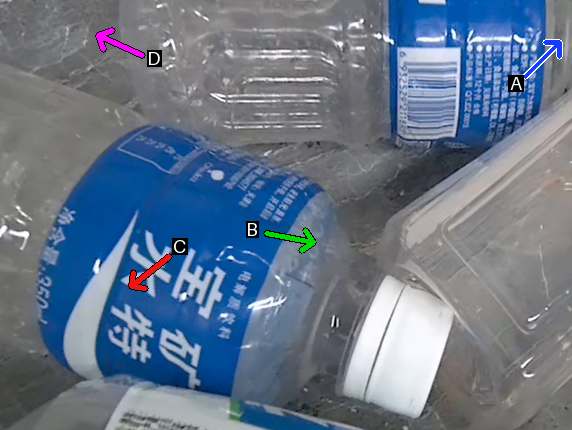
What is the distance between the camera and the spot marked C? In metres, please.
0.142
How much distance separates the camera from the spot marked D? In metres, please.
0.255
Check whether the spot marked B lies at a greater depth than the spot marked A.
nope
